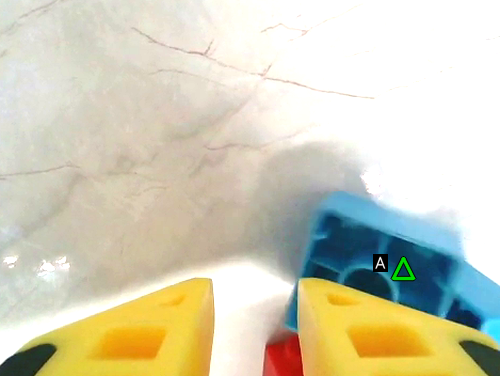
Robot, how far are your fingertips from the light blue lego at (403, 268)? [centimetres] 4.1 cm
